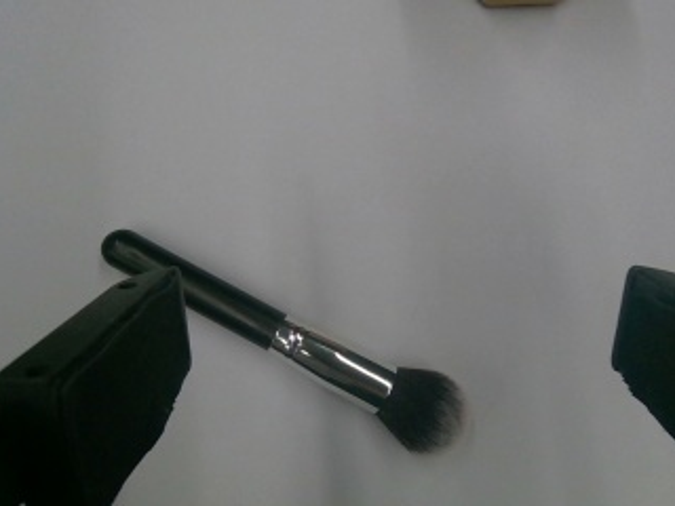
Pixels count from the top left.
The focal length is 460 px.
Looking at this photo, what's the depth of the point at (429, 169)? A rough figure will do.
Approx. 0.22 m
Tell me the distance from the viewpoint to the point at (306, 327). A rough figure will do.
Approx. 0.20 m
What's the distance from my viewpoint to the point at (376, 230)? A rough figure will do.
Approx. 0.21 m
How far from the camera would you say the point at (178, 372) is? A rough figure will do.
Approx. 0.08 m
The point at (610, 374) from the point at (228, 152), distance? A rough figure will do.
Approx. 0.21 m
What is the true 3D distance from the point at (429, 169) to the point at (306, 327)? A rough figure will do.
Approx. 0.09 m
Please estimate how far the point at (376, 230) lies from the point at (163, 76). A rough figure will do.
Approx. 0.12 m
